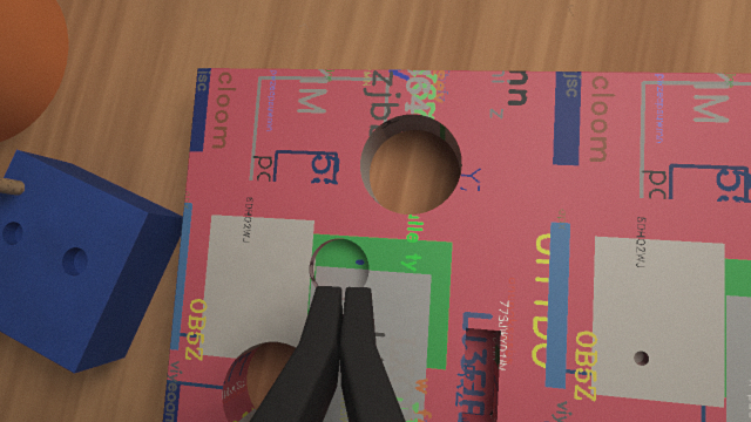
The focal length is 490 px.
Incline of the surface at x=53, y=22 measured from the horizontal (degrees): 86
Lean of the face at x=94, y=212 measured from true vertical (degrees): 90
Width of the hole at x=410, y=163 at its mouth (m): 0.04
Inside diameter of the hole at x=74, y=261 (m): 0.01
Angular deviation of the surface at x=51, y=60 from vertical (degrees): 4
